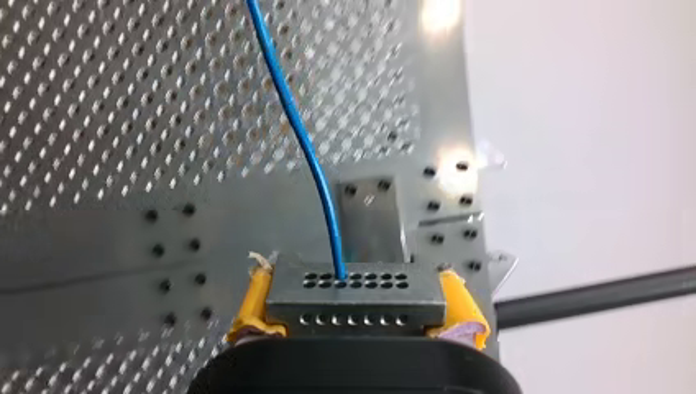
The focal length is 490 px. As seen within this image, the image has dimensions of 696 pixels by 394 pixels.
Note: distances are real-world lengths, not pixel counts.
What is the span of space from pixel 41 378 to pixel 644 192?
1.851ft

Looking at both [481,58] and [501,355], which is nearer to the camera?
[481,58]

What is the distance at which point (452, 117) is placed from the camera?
433 millimetres

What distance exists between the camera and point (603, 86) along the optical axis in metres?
0.45

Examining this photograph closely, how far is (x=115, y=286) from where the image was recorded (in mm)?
424

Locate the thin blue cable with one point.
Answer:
(296, 123)

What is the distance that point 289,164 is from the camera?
427 millimetres

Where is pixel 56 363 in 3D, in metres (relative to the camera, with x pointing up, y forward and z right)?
(-0.131, 0.426, -0.252)

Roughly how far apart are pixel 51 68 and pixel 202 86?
0.12 m

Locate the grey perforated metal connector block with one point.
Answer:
(355, 283)

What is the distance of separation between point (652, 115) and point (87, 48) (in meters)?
0.49

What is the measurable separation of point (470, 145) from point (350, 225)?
12.7cm

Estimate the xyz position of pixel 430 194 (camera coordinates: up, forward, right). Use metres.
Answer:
(0.015, 0.438, 0.072)

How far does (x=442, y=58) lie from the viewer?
427 mm

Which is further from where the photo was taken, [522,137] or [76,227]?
[522,137]

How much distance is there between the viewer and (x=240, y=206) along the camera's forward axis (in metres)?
0.43

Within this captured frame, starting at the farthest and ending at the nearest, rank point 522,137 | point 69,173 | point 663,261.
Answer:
point 663,261, point 522,137, point 69,173

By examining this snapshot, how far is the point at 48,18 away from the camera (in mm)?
399

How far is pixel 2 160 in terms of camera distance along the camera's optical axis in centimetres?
40.7
